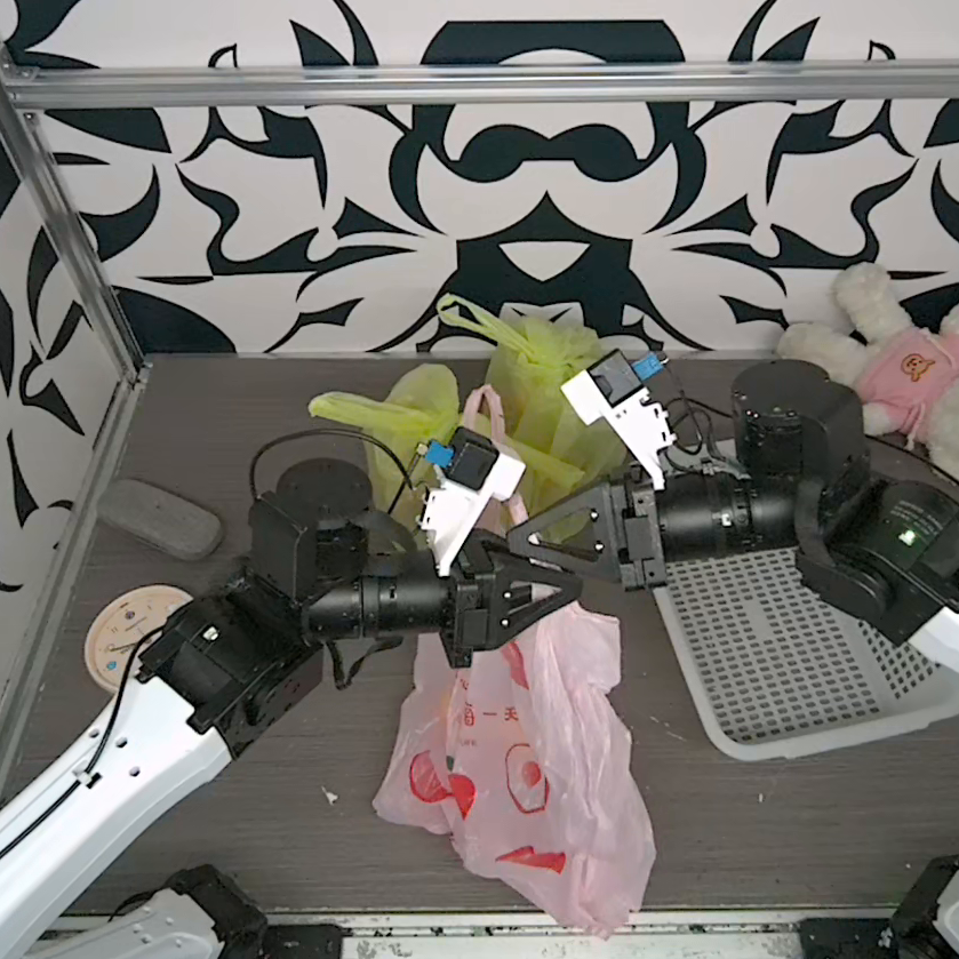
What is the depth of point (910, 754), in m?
0.780
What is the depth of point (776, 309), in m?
1.223
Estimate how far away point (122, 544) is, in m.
1.025
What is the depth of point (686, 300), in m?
1.210
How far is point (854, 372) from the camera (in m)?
1.147
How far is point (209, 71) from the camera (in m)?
0.948
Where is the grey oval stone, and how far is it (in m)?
(184, 529), 1.008 m
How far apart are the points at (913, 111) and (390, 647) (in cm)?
85.4
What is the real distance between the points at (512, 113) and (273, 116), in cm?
27.4
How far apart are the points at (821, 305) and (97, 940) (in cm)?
108.0
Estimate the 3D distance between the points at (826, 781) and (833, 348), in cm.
56.5
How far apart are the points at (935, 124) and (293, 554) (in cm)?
92.3
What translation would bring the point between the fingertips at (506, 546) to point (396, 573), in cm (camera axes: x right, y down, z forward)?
-7.2, 1.5, -1.7
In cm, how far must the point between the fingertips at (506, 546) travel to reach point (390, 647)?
11.6
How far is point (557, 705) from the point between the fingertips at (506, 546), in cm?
13.4
